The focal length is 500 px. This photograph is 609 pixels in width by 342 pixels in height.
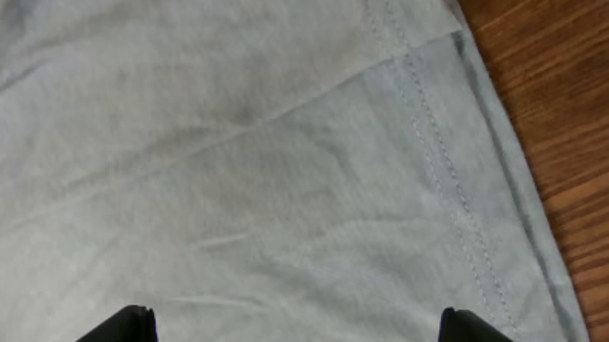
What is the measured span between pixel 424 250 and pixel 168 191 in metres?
0.107

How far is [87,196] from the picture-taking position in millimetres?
231

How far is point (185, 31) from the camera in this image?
0.184 metres

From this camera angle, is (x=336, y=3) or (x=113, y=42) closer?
(x=336, y=3)

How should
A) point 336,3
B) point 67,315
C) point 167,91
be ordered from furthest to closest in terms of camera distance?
1. point 67,315
2. point 167,91
3. point 336,3

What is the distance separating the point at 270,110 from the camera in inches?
7.11

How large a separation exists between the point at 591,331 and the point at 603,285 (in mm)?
17

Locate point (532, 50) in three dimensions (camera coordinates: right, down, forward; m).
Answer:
(0.066, -0.035, 0.142)

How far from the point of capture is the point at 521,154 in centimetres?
15.3

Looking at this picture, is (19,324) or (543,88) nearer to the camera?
(543,88)

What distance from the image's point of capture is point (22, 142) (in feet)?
0.779

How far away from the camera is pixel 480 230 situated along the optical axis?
165 mm

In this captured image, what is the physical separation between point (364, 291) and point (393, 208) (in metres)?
0.036

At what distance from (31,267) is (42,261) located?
1.1 cm

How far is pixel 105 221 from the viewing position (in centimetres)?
23.1

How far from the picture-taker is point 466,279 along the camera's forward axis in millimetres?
173

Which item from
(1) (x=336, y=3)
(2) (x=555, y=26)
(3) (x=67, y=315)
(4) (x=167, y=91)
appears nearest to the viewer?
(2) (x=555, y=26)

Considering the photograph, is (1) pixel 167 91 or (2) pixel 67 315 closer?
(1) pixel 167 91

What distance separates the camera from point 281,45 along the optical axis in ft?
0.561

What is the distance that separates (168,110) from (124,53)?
0.030 meters

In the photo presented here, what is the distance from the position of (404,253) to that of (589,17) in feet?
0.307

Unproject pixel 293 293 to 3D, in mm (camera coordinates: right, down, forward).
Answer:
(-4, 49, 203)

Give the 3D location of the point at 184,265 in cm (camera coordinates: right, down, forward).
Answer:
(-5.3, 4.1, 22.1)
